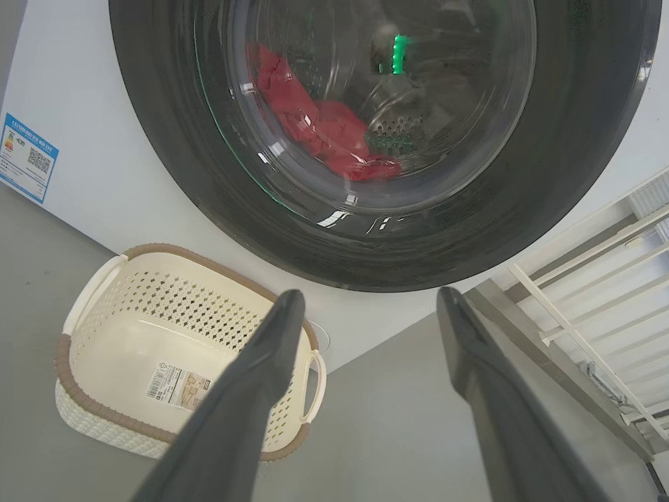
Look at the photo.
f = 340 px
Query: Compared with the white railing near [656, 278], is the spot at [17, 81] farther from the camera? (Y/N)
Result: N
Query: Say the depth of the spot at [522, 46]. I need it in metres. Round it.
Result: Looks like 0.32 metres.
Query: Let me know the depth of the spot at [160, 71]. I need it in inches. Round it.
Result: Approximately 16 inches.
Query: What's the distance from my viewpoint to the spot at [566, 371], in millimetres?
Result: I'd estimate 1542 millimetres.
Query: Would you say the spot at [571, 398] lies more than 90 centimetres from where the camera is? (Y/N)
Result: Y
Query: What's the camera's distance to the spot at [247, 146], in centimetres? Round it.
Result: 45 centimetres from the camera.
